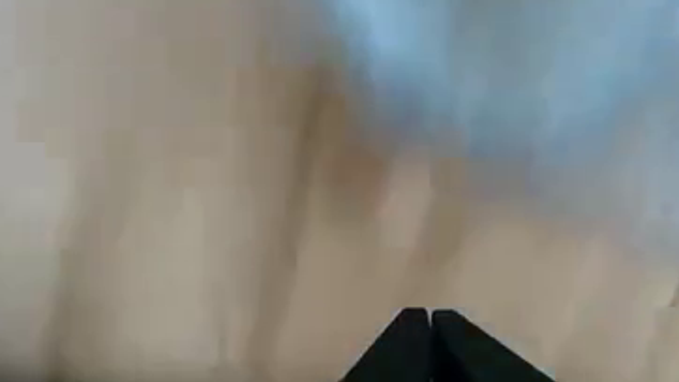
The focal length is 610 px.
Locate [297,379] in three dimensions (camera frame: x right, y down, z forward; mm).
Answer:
(-19, 86, 273)

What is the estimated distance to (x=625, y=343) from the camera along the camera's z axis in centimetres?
29.1

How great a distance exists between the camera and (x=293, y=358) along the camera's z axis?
27.0cm

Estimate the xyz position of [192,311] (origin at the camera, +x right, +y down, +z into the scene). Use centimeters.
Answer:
(-6.2, 5.1, 25.8)

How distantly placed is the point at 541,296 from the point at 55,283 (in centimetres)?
21.0

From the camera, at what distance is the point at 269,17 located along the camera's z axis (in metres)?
0.227

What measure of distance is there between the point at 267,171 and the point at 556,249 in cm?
13.4

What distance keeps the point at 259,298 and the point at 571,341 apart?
15.2 cm

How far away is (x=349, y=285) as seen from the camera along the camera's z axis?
0.864 feet

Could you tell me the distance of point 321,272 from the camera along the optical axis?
0.853 feet

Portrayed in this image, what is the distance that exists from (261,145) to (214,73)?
0.103 ft

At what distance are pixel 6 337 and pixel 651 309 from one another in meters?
0.292

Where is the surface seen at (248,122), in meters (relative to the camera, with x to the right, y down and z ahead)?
(-0.034, -0.026, 0.238)

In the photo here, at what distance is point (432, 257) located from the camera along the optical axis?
0.264 m

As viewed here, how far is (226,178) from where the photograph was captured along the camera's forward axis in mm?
243

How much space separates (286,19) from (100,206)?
0.101 m

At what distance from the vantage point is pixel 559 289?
27.7cm

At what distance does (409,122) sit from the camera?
0.245 meters
